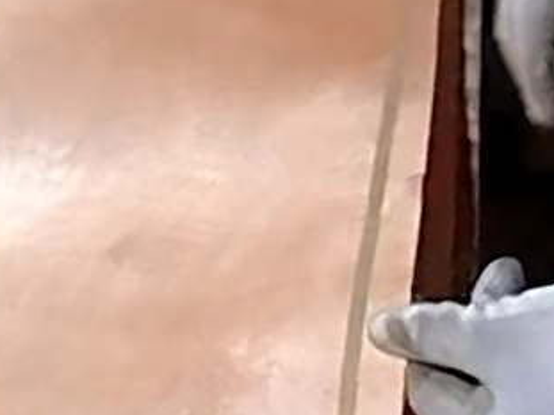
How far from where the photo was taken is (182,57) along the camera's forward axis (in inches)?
22.91

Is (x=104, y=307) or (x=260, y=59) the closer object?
(x=104, y=307)

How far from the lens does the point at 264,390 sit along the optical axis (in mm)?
473

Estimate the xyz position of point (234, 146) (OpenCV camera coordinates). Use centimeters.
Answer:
(-2.2, -3.1, 55.4)

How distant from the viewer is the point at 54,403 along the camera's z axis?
0.488 m

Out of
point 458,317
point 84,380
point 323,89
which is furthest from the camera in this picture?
point 323,89

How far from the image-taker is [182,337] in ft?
1.629

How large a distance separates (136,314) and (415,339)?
0.455 feet

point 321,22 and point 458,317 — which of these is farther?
point 321,22

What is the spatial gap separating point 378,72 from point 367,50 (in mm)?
16

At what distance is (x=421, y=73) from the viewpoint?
0.558m

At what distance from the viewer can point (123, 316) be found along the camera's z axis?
20.07 inches

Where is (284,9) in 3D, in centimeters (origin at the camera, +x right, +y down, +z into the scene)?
(0.4, -10.9, 59.3)

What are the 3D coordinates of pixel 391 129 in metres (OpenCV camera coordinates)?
(0.057, -0.039, 0.543)

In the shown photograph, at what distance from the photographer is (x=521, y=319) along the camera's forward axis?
0.416 meters

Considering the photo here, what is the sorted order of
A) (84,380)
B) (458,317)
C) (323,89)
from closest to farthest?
(458,317) < (84,380) < (323,89)

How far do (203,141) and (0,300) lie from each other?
0.432 feet

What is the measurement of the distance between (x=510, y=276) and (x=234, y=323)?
12.8 cm

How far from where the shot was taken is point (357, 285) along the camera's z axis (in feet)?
1.624

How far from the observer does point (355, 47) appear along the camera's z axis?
1.890 feet

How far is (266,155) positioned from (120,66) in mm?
99

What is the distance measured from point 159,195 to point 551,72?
19.9cm

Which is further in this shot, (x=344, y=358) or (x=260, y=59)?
(x=260, y=59)
